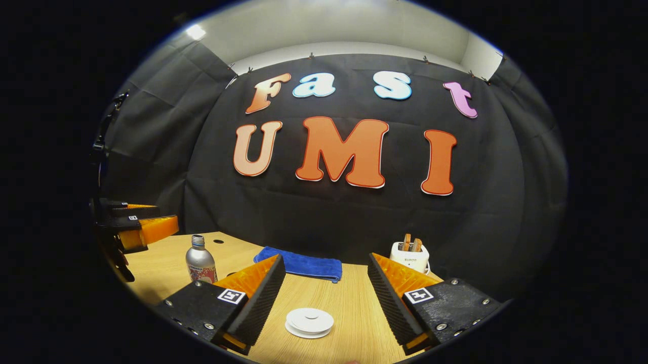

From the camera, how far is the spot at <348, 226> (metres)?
Roughly 0.652 metres
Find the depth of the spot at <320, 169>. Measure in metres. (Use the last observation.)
Roughly 0.685 metres
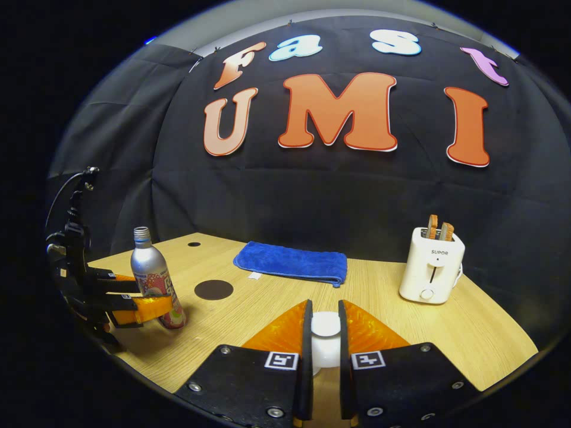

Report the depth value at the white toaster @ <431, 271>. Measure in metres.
Roughly 0.283 metres
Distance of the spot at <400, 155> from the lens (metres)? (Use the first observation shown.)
Roughly 0.598 metres
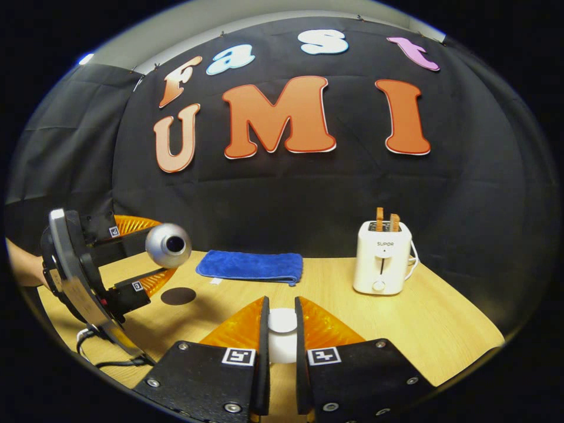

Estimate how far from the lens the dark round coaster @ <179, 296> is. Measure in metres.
Roughly 0.396 metres
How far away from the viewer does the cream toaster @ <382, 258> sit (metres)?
Roughly 0.344 metres
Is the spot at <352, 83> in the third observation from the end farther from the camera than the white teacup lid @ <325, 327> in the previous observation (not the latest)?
Yes
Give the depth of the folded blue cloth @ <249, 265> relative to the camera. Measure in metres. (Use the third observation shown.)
Roughly 0.577 metres
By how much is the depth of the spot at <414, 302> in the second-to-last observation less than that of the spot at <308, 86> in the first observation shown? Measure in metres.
0.437 metres
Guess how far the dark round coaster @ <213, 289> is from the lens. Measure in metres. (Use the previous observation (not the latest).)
Roughly 0.423 metres
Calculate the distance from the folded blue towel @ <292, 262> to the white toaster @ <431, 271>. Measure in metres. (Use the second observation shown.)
Roughly 0.397 metres
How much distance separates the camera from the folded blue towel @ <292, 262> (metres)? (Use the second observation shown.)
Roughly 0.571 metres
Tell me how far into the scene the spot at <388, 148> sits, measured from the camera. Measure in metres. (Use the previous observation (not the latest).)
Roughly 0.460 metres
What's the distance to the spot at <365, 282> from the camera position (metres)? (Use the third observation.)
Roughly 0.372 metres
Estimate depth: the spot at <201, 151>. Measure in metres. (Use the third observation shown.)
Roughly 0.657 metres
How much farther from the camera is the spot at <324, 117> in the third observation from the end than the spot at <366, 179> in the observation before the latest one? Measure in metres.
0.175 metres
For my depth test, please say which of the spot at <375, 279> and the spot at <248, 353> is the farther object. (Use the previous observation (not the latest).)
The spot at <375, 279>
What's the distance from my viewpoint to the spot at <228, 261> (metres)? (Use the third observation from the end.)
Roughly 0.501 metres
